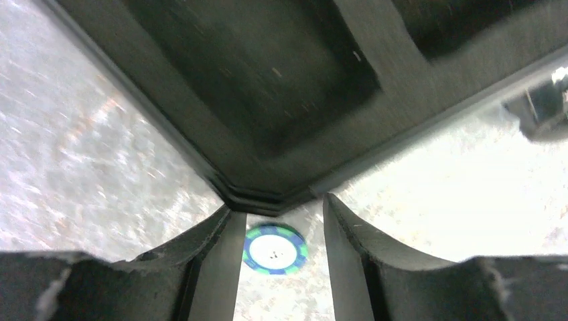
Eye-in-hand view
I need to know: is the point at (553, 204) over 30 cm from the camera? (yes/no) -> No.
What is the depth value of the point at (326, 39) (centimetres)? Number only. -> 8.9
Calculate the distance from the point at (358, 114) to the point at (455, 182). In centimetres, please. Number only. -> 9.8
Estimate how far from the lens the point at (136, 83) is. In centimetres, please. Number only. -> 7.6
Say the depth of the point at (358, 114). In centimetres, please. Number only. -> 7.7
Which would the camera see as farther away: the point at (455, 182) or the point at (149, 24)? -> point at (455, 182)
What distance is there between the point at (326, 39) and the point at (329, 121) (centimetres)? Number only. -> 2.7
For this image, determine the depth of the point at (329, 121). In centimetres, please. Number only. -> 8.2
